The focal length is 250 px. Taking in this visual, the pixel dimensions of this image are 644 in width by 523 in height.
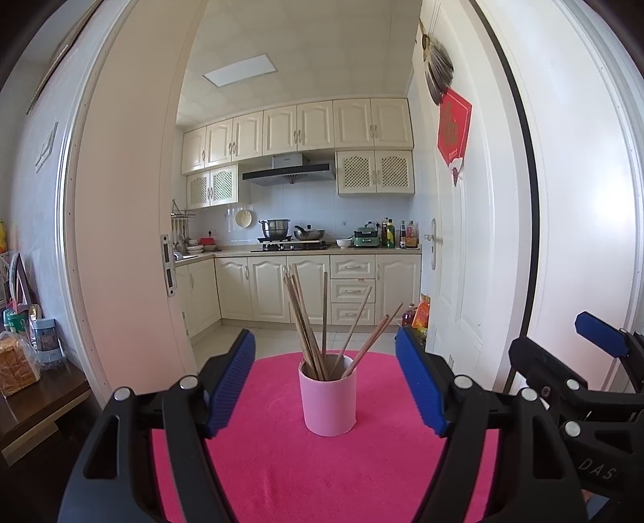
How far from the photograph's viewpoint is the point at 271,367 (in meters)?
0.51

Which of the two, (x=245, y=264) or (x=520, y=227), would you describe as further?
(x=245, y=264)

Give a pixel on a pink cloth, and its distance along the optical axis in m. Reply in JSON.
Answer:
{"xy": [282, 463], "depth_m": 0.252}

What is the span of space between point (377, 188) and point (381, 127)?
0.62m

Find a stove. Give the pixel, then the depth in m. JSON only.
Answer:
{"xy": [292, 246], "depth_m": 2.412}

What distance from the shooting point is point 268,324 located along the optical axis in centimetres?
244.1

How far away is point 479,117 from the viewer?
1.571 ft

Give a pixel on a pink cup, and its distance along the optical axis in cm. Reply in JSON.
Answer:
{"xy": [328, 396], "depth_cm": 29.1}

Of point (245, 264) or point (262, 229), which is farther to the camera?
point (262, 229)

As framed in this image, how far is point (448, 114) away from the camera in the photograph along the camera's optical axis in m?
0.70

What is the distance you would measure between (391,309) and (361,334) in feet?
1.18

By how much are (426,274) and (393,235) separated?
51.9cm

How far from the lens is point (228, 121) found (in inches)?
89.31

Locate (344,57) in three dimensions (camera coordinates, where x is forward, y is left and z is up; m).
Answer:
(1.363, -0.154, 1.608)

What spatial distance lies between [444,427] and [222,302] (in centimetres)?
268.0

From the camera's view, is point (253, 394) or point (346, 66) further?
point (346, 66)

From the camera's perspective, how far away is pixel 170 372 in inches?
18.11

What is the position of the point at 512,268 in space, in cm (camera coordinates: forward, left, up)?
(42.0, -40.5, 0.2)

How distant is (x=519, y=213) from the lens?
14.95 inches

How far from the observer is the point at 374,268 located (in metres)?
2.15
